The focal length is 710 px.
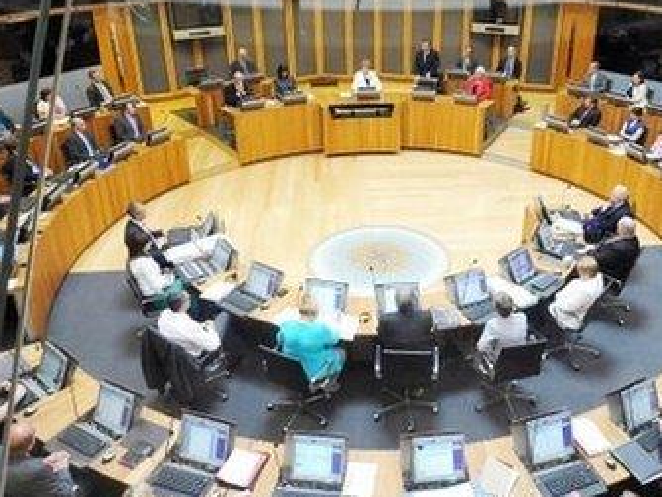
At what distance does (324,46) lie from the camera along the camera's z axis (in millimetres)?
17185

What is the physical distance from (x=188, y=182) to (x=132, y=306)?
393 centimetres

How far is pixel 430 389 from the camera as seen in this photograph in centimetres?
734

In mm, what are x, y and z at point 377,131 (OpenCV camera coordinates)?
(895, -2206, 13332)

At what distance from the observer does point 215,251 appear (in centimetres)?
853

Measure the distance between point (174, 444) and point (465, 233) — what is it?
608 centimetres

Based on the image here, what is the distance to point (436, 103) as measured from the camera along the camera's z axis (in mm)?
13124

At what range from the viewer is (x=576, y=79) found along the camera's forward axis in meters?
16.3

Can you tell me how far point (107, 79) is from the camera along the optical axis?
624 inches

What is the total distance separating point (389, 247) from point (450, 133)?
13.7ft

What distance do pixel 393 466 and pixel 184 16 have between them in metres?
13.5

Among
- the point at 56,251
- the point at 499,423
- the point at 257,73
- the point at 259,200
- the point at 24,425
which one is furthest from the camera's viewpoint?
the point at 257,73

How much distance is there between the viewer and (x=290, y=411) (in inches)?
283

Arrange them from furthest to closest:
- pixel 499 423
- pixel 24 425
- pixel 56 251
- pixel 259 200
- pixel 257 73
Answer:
pixel 257 73 → pixel 259 200 → pixel 56 251 → pixel 499 423 → pixel 24 425

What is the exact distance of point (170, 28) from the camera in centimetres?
1624

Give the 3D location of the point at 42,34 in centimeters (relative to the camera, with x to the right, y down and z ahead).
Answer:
(-58, -43, 149)

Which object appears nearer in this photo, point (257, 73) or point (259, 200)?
point (259, 200)

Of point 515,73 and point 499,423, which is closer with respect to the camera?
point 499,423

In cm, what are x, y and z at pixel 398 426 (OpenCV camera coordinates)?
(68, 176, 687)

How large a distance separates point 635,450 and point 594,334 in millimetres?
3124

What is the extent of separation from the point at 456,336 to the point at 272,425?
2.12m

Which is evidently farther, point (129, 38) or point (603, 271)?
point (129, 38)

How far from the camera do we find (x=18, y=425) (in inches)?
209
